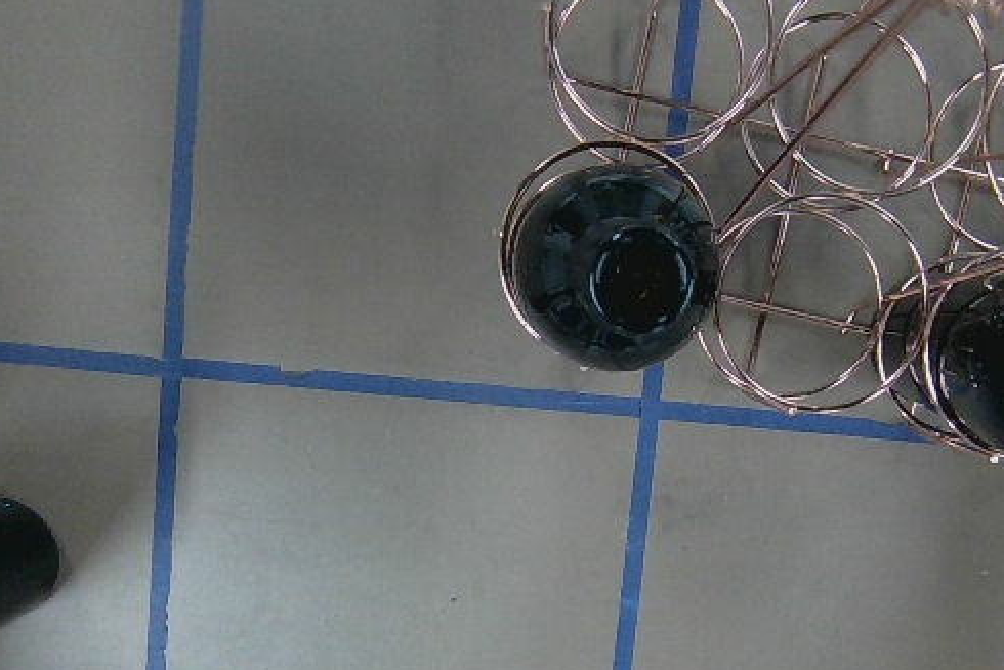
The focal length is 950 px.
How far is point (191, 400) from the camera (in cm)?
48.0
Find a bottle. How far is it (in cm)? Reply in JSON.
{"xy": [613, 273], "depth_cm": 22.4}
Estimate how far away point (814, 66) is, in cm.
46.9
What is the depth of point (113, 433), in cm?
48.1
